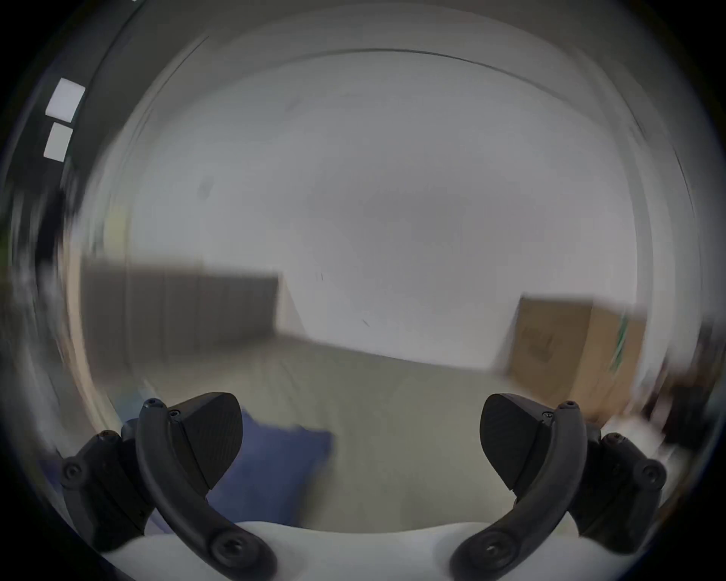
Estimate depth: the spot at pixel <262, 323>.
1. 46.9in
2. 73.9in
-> 1
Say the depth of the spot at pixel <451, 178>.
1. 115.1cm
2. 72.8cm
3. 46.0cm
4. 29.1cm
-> 1
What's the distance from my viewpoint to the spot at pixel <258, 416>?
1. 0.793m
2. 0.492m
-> 2
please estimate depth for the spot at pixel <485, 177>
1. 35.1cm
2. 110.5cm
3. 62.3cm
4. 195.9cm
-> 2
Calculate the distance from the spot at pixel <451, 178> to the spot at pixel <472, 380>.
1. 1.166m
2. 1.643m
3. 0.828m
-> 1
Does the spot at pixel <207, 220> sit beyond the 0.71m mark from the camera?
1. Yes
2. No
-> 1
